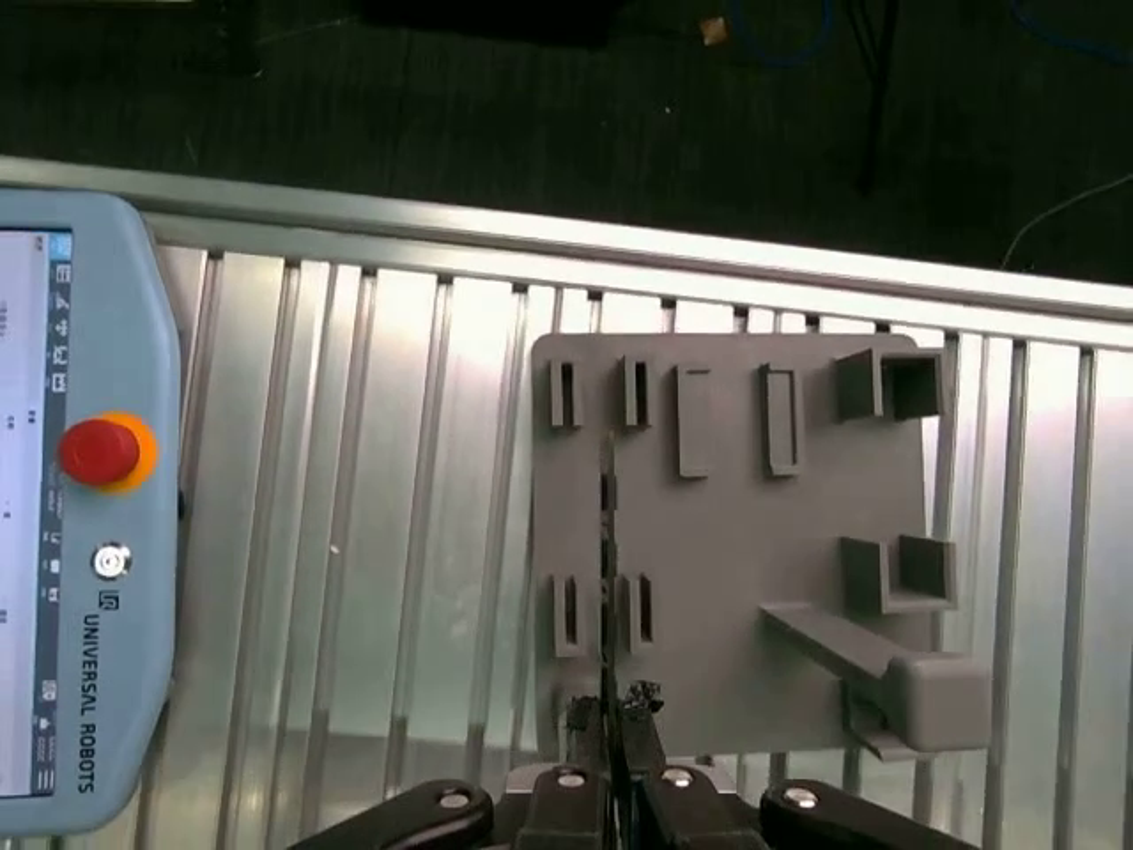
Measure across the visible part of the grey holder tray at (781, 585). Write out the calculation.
True span ~ 20.2 cm
Opposite edges: (533, 546), (949, 546)
Apparent span = 949 - 533 = 416 px
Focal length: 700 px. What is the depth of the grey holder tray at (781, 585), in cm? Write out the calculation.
Distance from the camera = focal length * true span / apparent span = 700 * 20.2 / 416 = 34.0 cm
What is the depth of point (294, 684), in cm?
35.2
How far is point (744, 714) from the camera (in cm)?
36.1
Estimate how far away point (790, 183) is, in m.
1.202
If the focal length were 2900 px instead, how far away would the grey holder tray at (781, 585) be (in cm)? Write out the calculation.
Distance from the camera = focal length * true span / apparent span = 2900 * 20.2 / 416 = 140.8 cm
